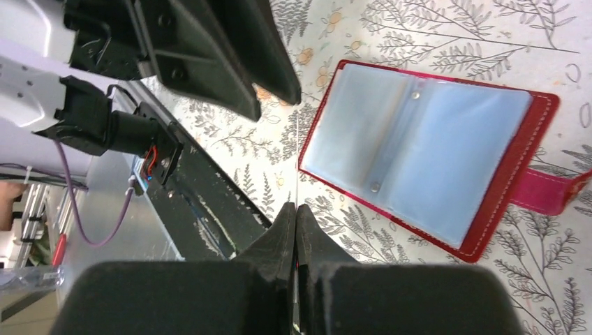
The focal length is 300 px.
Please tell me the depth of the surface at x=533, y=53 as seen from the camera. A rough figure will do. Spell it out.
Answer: Seven inches.
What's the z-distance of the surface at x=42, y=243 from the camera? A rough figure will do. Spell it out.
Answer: Forty-four inches.
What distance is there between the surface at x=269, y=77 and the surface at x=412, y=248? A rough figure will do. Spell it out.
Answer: Six inches.
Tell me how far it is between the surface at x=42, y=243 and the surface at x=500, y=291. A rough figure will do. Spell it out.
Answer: Fifty-eight inches.
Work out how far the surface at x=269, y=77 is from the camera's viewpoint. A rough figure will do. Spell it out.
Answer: Seven inches.
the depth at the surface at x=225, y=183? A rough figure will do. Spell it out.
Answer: Fourteen inches.
